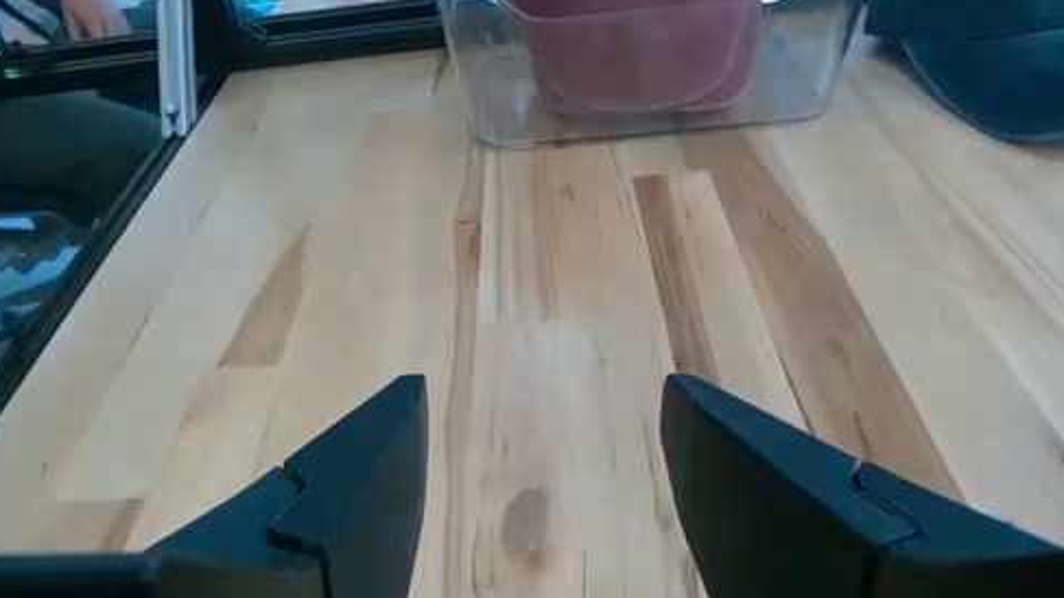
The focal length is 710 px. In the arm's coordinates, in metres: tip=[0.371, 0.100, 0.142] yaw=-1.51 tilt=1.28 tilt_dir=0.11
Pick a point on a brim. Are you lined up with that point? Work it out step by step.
Brim: at (1047, 86)
Where the gripper would land if lowered vertically: below the image
Gap right in the image ≈ 0.286 m
Gap up in the image ≈ 0.301 m
Image right, in the arm's axes = (cos(yaw), sin(yaw)) = (cos(-1.51), sin(-1.51)) = (0.061, -0.998)
Image up, in the arm's axes = (-sin(yaw), cos(yaw)) = (0.998, 0.061)
Move = gap right * image right + gap up * image up = 0.286 * (0.061, -0.998) + 0.301 * (0.998, 0.061) = (0.318, -0.267) m
Target = tip + move = (0.371, 0.100) + (0.318, -0.267) = (0.689, -0.167) m
Distance to move = sqrt(0.318^2 + (-0.267)^2) = 0.415 m
Lined up (within 0.02 m)? 0.415 >= 0.02, so no
